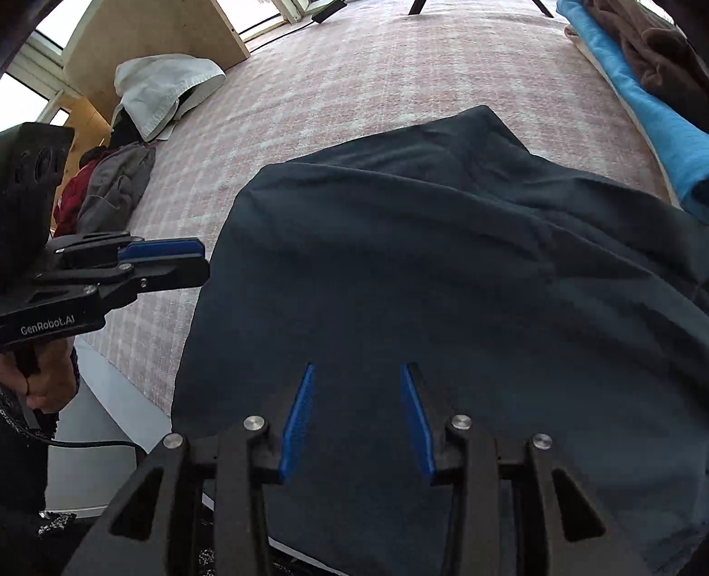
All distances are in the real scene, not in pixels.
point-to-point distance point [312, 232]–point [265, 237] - 3 cm.
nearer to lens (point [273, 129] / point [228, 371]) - Point [228, 371].
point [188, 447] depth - 6 cm.
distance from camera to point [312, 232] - 14 cm.
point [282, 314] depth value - 14 cm.
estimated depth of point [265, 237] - 15 cm.
